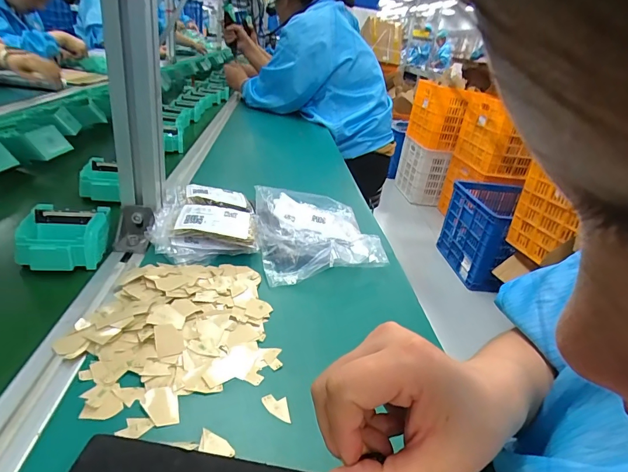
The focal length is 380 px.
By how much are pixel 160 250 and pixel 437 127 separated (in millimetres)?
2278

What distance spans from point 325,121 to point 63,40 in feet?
2.899

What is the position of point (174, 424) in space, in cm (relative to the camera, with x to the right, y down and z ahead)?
(-9.3, 12.5, 25.6)

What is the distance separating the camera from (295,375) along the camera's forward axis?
308mm

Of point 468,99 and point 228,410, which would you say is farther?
point 468,99

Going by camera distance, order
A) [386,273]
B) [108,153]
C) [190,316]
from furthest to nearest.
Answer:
[108,153], [386,273], [190,316]

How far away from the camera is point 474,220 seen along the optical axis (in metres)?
1.815

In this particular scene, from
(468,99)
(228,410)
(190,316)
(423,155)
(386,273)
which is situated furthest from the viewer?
(423,155)

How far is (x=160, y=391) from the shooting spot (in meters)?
0.274

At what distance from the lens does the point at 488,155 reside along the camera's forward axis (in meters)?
2.143

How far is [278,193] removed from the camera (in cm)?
54.5

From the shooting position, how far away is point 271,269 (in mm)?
427

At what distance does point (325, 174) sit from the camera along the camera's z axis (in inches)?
46.88

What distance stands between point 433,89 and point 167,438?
2.486 m

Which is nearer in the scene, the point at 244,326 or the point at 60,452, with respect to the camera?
the point at 60,452

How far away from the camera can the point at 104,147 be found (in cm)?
73.5

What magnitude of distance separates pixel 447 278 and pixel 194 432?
2362mm

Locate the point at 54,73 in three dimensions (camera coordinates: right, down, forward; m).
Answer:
(-0.621, -0.389, 0.920)

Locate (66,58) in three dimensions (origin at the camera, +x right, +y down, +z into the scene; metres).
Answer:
(-0.836, -0.598, 1.297)

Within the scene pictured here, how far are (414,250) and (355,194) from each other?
4.259ft

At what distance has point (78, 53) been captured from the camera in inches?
50.04

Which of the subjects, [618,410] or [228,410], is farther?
[228,410]

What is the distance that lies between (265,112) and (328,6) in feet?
1.199
